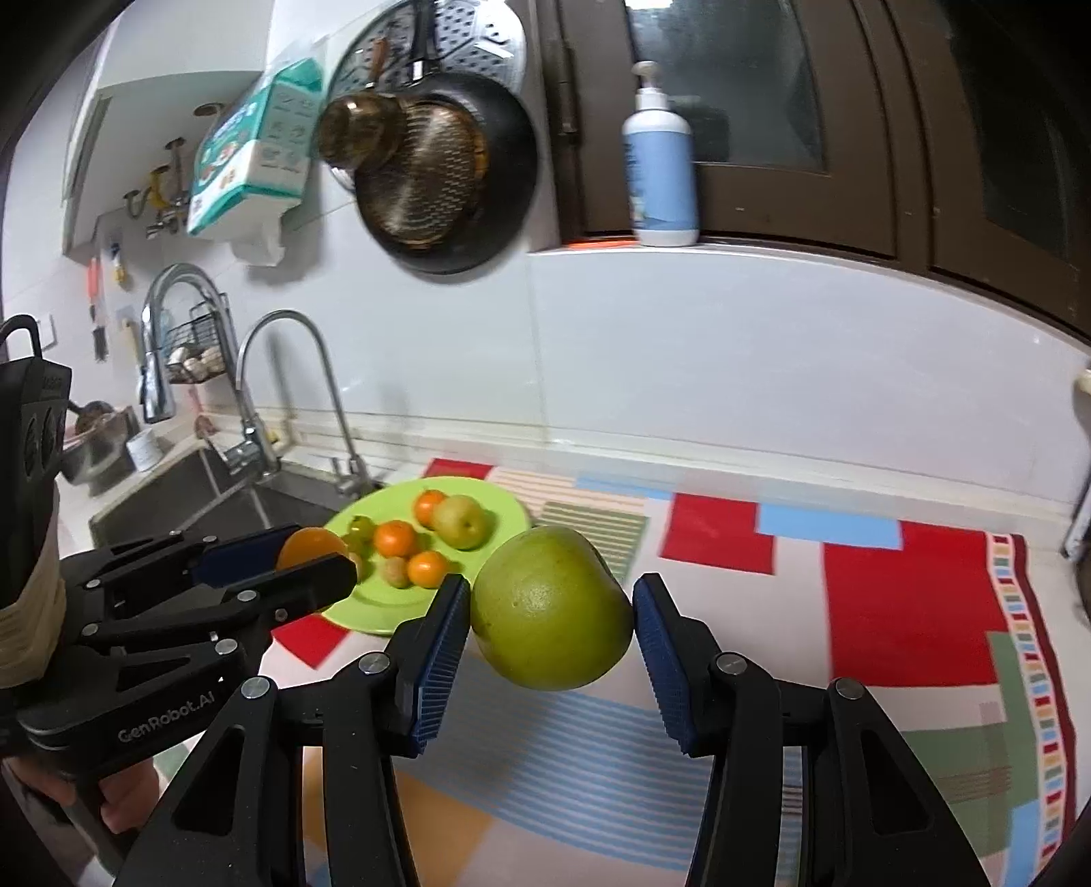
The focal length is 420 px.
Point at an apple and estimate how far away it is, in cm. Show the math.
Pixel: (460, 522)
Edges: (441, 501), (481, 544)
Size in the image = sqrt((481 - 441)**2 + (544 - 501)**2) = 59 px
Physical size ~ 5.1 cm
Depth = focal length * physical size / size in the image = 420 * 5.1 / 59 = 36.3 cm
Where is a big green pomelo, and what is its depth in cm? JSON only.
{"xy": [551, 617], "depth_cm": 9.8}
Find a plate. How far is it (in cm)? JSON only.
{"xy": [376, 608], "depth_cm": 30.7}
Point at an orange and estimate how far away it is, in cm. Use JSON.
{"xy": [395, 537], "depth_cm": 34.8}
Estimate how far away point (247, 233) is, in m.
0.400
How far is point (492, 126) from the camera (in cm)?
27.2
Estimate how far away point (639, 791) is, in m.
0.180
